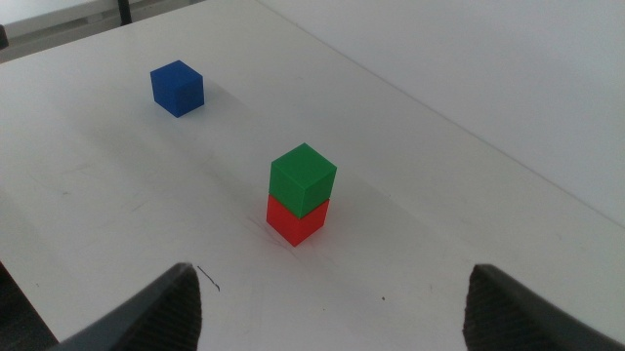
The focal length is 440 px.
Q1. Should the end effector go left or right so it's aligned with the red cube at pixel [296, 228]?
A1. Left, as far as I can tell.

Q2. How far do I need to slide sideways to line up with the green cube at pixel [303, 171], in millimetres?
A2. Estimate: 16 millimetres to the left.

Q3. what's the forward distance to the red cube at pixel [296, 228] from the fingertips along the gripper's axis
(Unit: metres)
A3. Roughly 0.337 metres.

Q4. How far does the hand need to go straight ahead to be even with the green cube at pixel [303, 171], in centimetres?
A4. Roughly 32.6 centimetres ahead of the tips.

